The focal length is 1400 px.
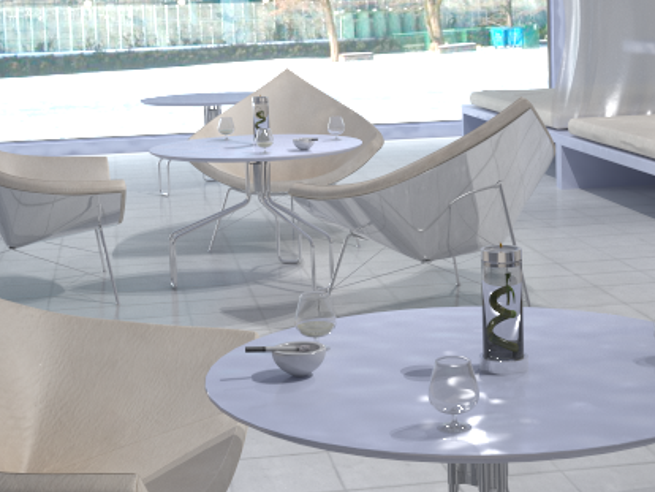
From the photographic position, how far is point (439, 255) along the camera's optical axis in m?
4.70

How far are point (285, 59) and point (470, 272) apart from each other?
6.71 m

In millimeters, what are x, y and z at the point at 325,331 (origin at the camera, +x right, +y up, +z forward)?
(-4, -136, 2273)

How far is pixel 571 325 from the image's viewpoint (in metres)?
2.40

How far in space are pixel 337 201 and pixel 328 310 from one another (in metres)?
2.34

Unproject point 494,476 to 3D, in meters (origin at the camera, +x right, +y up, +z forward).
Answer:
(0.25, -0.35, 2.16)

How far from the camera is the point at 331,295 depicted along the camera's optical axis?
522 cm

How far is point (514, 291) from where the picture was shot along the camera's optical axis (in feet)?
6.90

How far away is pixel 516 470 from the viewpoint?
3.29 meters

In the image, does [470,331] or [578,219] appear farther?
[578,219]

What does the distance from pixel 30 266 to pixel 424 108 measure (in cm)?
669

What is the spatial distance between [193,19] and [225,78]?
564 mm

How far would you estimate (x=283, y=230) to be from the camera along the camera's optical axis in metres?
6.68

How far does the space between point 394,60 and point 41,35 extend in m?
3.00

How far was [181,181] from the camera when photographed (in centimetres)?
858

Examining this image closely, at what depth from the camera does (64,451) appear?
2.61m

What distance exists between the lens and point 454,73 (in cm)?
1220

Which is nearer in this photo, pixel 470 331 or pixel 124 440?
pixel 470 331

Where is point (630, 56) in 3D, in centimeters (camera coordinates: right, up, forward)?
(167, 104, 763)

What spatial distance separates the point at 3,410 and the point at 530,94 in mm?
7014

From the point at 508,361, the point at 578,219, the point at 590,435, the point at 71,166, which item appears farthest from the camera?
the point at 578,219

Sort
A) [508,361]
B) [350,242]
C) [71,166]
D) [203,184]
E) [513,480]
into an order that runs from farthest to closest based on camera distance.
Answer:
[203,184] > [350,242] > [71,166] > [513,480] > [508,361]

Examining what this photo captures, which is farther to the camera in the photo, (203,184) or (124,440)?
(203,184)
